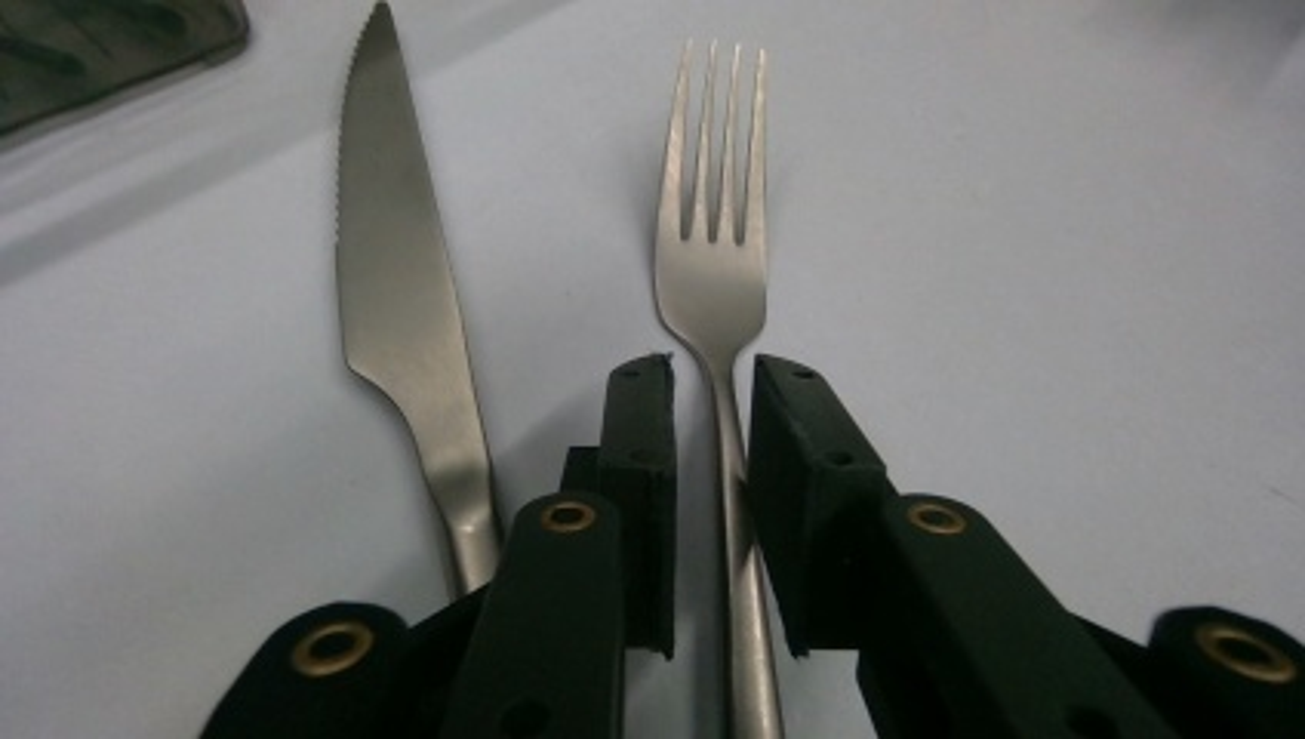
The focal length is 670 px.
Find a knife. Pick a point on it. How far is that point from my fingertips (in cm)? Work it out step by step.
Where the fingertips would meet: pixel (709, 414), depth ~ 11.4 cm
Knife: pixel (401, 315), depth ~ 12.2 cm
Forward = object depth - fingertip depth = 12.2 - 11.4 = 0.8 cm
Right of the fingertips ~ -5.6 cm
Down from the fingertips ~ -1.7 cm
Distance = sqrt(forward**2 + right**2 + down**2) = sqrt(0.8**2 + (-5.6)**2 + (-1.7)**2) = 5.9 cm
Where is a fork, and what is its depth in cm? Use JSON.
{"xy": [709, 263], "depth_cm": 14.2}
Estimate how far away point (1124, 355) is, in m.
0.149
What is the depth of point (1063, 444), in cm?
13.5
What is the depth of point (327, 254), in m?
0.132
